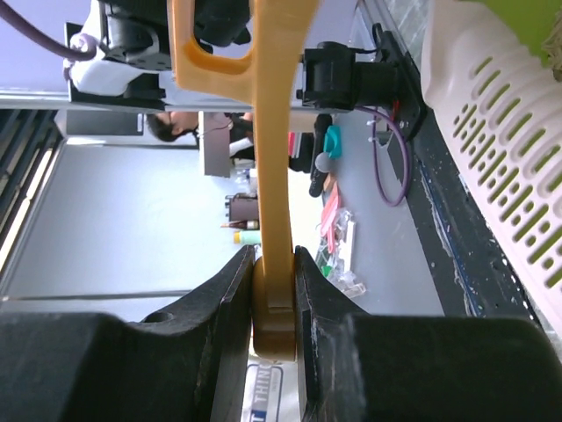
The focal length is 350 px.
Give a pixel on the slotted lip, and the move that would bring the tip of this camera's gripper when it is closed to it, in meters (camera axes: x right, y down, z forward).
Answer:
(514, 140), offset (0.118, -0.053, 0.022)

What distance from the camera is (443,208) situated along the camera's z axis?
1.294 ft

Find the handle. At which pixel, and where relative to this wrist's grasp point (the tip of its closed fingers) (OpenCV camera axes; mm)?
(274,132), offset (1, -41, -48)

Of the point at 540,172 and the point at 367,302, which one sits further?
the point at 367,302

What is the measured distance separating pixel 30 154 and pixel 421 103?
3324mm

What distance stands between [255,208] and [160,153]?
1103 millimetres

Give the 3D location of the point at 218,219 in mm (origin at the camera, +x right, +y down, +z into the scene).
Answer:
(-565, 81, 2791)

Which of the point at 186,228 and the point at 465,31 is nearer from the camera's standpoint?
the point at 465,31

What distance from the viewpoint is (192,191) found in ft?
9.574

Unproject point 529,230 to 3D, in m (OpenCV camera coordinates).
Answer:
(0.114, 0.010, 0.162)

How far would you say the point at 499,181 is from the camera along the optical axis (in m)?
0.180

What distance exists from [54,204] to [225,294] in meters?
3.227

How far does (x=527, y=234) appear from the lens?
6.39 inches

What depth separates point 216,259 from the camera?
102.50 inches

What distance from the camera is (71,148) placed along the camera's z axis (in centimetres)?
305.7

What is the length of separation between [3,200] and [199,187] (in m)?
1.436

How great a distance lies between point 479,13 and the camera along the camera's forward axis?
0.645 ft

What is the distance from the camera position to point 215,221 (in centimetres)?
278.0

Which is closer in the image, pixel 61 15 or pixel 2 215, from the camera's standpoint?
pixel 61 15
